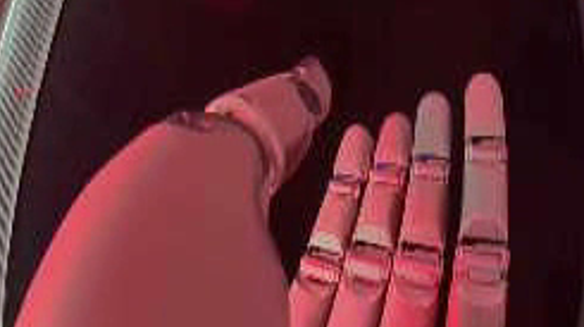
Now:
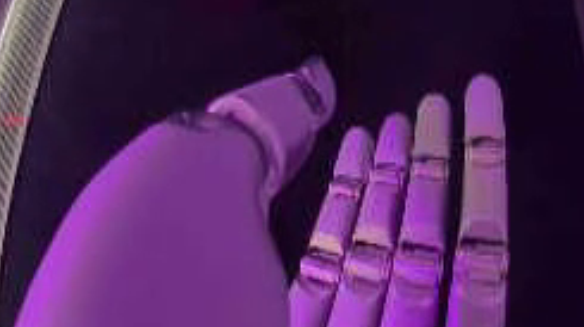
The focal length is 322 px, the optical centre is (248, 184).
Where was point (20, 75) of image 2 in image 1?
[29, 48]
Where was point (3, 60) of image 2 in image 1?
[12, 34]
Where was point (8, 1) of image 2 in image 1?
out of view
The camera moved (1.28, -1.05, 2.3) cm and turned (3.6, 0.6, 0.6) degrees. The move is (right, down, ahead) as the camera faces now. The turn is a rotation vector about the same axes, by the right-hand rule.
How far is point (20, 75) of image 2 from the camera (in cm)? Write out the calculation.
Same point in image 1: (29, 48)
Lens distortion: too large to triangulate
Depth: about 101.0 cm
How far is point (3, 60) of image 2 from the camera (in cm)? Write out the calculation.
Same point in image 1: (12, 34)
Lens distortion: too large to triangulate
Depth: about 97.9 cm
